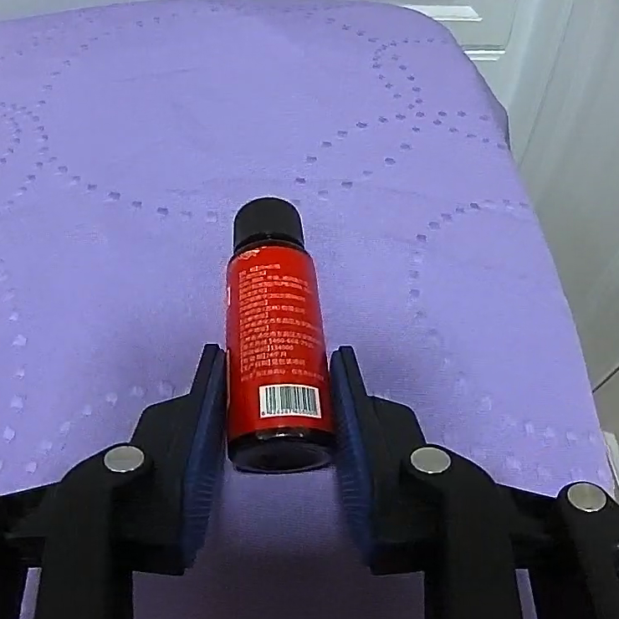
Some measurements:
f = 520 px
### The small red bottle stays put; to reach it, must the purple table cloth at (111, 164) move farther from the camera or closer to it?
closer

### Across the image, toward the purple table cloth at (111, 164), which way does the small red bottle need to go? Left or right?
left

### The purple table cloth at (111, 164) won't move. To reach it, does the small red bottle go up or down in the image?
up

